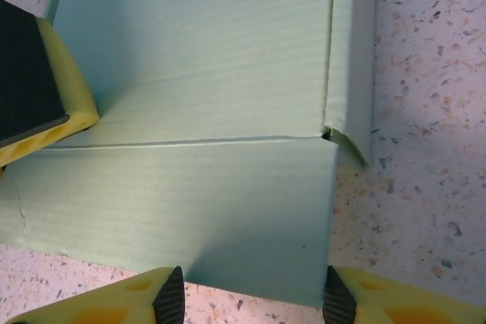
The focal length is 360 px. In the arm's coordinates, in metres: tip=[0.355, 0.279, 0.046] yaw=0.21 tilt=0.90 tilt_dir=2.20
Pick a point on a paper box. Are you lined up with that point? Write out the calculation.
Paper box: at (221, 43)
Going straight down, the gripper lands at: (252, 285)
Error right in the picture ~ -0.009 m
Error up in the picture ~ 0.076 m
Picture right, in the arm's axes = (cos(yaw), sin(yaw)) = (cos(0.21), sin(0.21)) = (0.978, 0.208)
Picture up, in the arm's axes = (-sin(yaw), cos(yaw)) = (-0.208, 0.978)
Move = error right * picture right + error up * picture up = -0.009 * (0.978, 0.208) + 0.076 * (-0.208, 0.978) = (-0.025, 0.072) m
Goal = tip + move = (0.355, 0.279) + (-0.025, 0.072) = (0.330, 0.351) m
Length of the move = sqrt((-0.025)**2 + 0.072**2) = 0.076 m
Lined up (within 0.02 m)? 0.076 >= 0.02, so no
